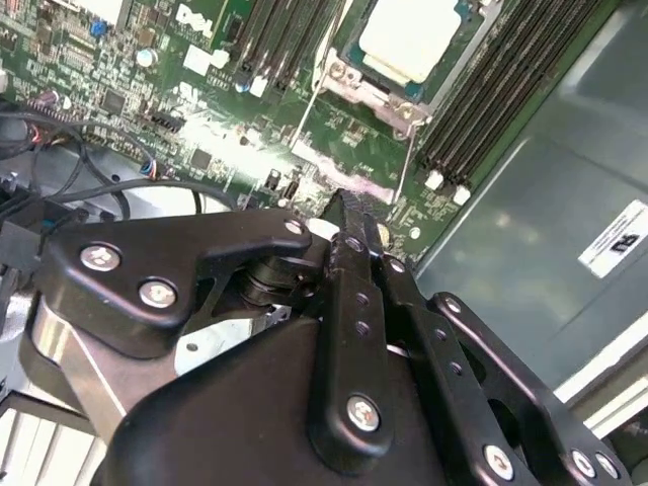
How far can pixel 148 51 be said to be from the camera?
0.723 feet

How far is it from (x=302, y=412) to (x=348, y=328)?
0.066 feet

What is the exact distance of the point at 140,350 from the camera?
0.220 feet

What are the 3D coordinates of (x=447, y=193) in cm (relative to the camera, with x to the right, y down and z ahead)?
(7.5, -2.9, 24.2)

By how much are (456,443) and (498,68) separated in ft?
0.714

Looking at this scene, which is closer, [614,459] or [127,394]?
[127,394]

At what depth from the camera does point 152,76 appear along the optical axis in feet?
0.749

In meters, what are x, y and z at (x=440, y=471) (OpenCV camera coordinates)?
(0.020, 0.039, 0.067)

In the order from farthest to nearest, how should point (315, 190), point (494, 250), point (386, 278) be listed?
point (315, 190)
point (494, 250)
point (386, 278)

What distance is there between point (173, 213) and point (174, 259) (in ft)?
0.723

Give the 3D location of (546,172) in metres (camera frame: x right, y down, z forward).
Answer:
(0.116, -0.036, 0.207)

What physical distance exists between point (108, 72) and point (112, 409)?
0.225 metres

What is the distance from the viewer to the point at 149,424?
0.052 metres

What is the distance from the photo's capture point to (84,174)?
10.18 inches

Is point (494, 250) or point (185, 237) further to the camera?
point (494, 250)

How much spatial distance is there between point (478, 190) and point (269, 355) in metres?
0.220

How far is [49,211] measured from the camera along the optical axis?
21.1 cm

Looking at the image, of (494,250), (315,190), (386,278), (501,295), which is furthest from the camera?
(315,190)

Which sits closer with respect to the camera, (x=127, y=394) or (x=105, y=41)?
(x=127, y=394)

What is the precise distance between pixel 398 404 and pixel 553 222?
15.1 centimetres

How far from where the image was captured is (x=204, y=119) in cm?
24.0

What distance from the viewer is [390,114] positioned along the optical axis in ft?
0.749

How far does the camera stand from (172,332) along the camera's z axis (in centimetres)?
6.8
